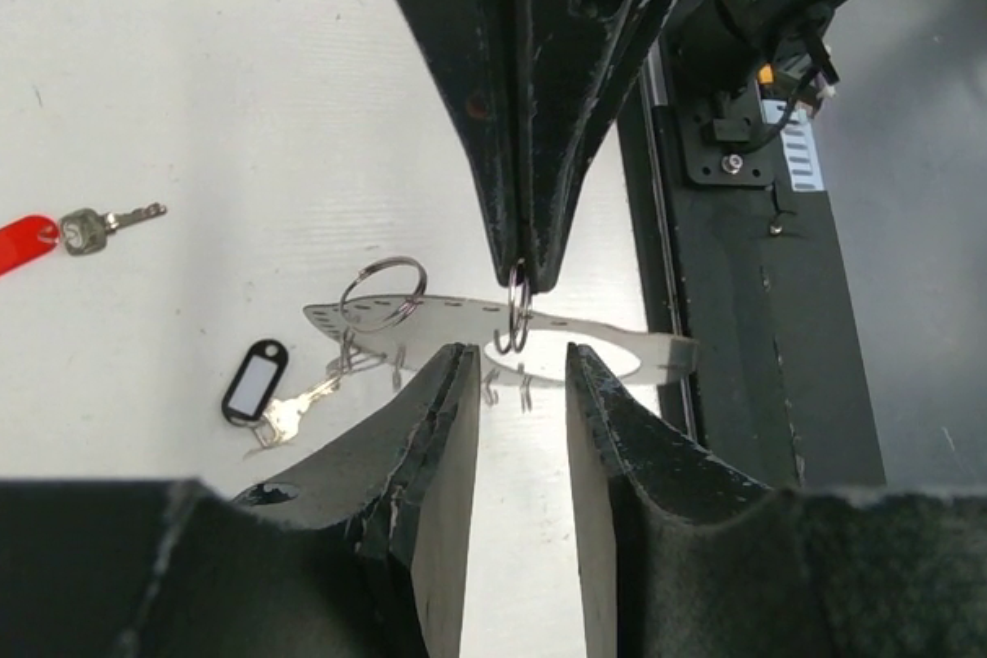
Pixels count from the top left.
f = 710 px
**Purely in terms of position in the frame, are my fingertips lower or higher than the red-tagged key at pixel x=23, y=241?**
lower

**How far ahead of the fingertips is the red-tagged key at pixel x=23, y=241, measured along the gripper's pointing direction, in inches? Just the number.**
6.4

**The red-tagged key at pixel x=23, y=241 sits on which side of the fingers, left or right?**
left

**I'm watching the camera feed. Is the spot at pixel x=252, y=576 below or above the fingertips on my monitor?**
below

